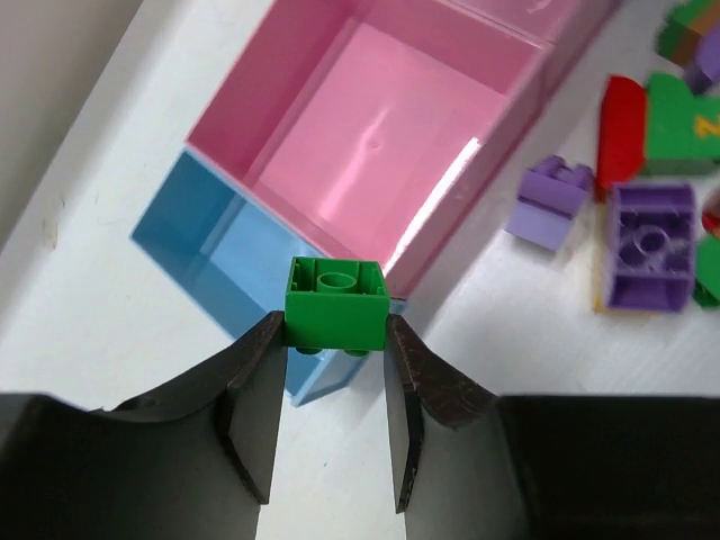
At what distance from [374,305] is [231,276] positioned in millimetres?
235

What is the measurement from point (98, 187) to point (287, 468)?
0.311 m

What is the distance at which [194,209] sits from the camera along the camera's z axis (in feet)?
1.068

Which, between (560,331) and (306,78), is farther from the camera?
(306,78)

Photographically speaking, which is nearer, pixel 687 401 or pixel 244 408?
pixel 687 401

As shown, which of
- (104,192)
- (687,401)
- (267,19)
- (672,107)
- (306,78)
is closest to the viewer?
(687,401)

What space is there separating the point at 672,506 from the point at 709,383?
0.887 ft

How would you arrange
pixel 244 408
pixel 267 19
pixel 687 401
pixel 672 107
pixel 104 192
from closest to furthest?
pixel 687 401, pixel 244 408, pixel 672 107, pixel 267 19, pixel 104 192

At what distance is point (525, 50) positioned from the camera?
22.3cm

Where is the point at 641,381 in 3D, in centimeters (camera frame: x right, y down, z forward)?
(16.3, 6.0, 24.6)

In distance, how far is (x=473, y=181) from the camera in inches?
10.09

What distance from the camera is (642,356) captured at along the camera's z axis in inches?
9.70

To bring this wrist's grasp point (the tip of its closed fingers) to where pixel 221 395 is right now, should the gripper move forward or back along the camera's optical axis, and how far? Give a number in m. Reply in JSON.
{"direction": "back", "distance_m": 0.070}

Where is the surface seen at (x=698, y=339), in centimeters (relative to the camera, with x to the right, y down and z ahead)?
(18.9, 3.5, 23.8)

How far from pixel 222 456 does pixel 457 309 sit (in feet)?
0.750

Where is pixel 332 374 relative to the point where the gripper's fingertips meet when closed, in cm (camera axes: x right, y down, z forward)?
(-0.6, 4.1, 10.5)

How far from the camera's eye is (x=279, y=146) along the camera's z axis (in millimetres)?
342

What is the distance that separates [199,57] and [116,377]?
11.42 inches

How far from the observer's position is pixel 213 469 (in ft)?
0.234

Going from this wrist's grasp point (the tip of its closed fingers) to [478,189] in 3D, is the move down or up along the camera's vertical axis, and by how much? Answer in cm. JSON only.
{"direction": "up", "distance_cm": 7.1}

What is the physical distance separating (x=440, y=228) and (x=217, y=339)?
0.197m

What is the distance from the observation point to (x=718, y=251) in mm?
214

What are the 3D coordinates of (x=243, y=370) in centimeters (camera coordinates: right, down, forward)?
(-2.3, 2.1, 9.4)

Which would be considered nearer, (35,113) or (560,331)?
(560,331)

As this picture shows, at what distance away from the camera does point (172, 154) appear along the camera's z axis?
0.386 m

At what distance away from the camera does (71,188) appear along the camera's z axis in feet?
1.406

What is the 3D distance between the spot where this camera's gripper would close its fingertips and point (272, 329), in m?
0.029
